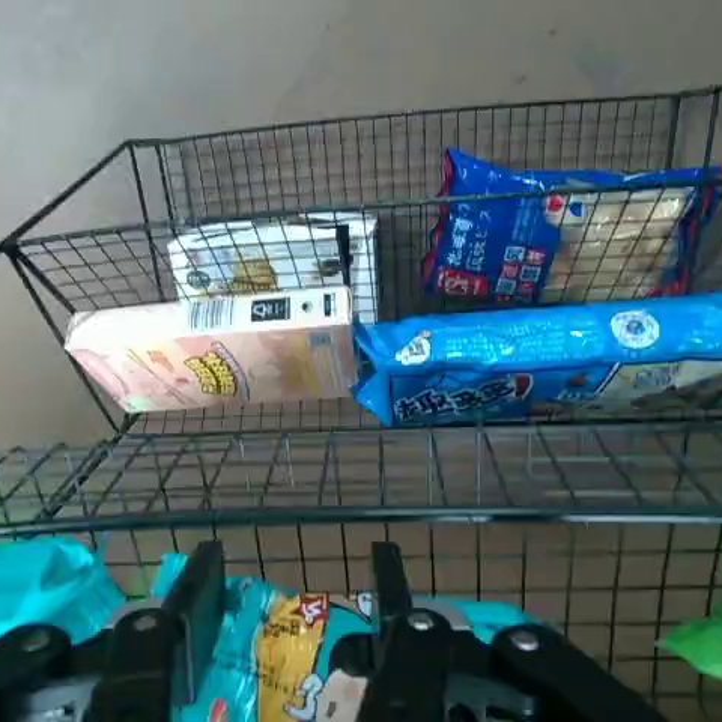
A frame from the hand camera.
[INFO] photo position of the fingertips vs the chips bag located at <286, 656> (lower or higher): higher
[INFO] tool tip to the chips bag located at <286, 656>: 0.9 in
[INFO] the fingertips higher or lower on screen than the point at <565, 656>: higher
